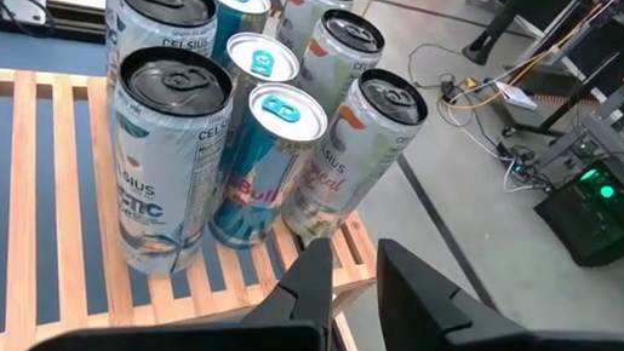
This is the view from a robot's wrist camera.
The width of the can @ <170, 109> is 2 in.
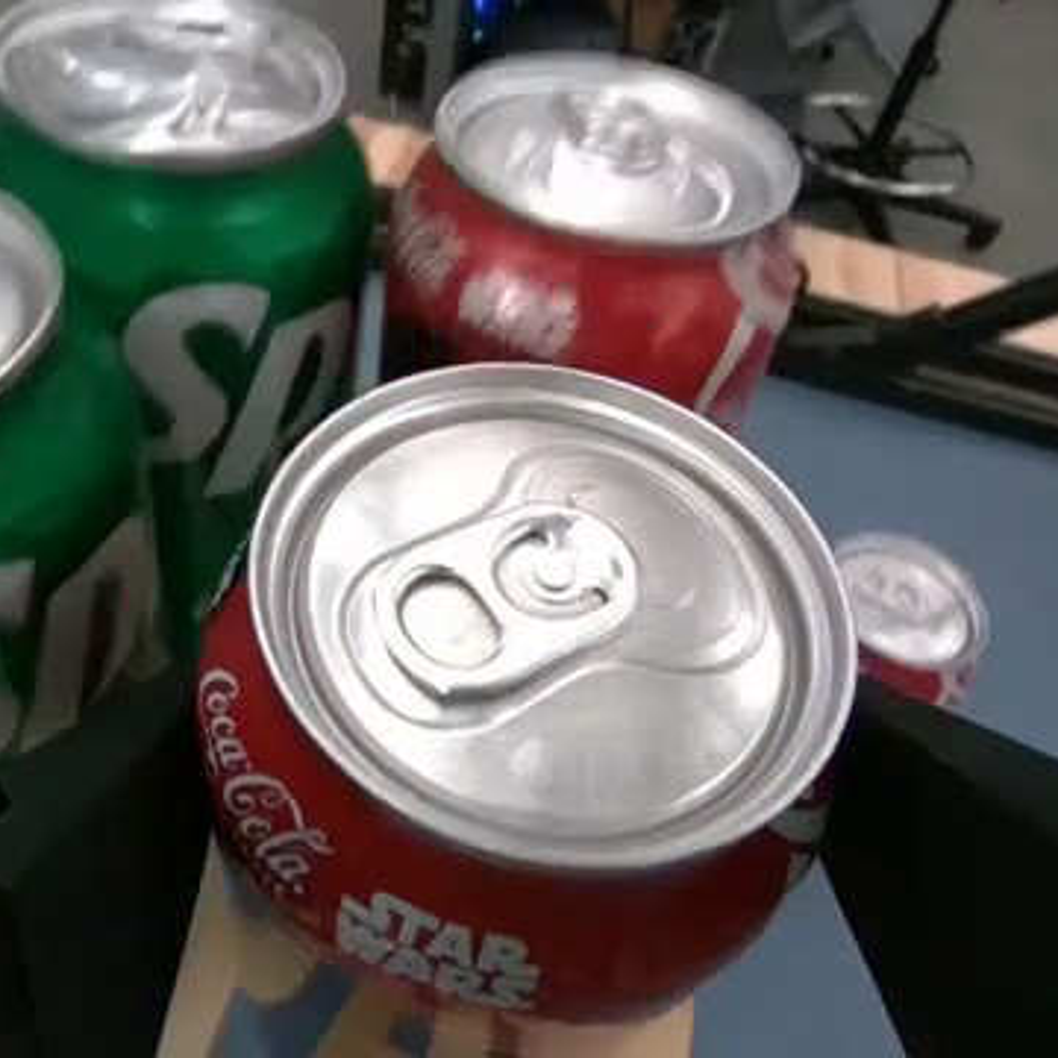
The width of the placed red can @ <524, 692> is 2 in.
